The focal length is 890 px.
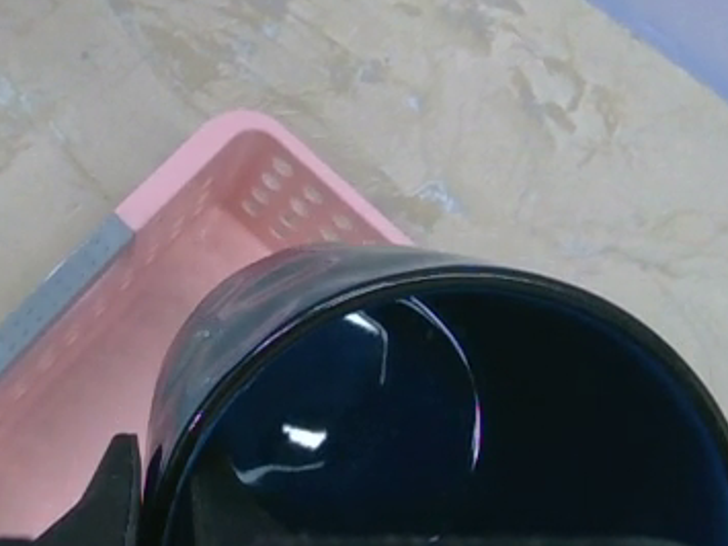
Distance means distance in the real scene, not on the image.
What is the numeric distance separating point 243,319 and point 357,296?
0.03 m

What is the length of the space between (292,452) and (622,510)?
6.2 centimetres

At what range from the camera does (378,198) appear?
1.360 feet

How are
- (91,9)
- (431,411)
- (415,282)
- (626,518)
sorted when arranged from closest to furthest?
(415,282) < (626,518) < (431,411) < (91,9)

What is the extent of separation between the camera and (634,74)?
1.556ft

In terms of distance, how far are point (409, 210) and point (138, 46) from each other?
145mm

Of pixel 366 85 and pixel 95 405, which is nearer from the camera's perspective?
pixel 95 405

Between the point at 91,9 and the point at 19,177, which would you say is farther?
the point at 91,9

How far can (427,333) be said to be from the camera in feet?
0.64

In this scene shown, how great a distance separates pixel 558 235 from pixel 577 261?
15 mm

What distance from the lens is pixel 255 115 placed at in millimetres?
313

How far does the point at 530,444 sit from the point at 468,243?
0.817ft

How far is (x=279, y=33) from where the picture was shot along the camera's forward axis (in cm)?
41.6

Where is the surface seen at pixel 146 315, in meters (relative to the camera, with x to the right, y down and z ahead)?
(-0.091, 0.018, 0.366)

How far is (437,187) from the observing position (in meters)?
0.42

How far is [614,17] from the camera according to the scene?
0.48 m

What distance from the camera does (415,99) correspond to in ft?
1.42

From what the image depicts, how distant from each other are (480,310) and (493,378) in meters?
0.01

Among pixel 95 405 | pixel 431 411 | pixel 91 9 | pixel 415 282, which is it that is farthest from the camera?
pixel 91 9

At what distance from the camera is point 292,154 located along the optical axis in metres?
0.32

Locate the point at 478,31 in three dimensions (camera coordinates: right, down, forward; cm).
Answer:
(5.4, -11.9, 45.1)

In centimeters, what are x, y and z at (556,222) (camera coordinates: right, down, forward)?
(8.7, -2.4, 44.1)

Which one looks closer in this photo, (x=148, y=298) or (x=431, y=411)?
(x=431, y=411)
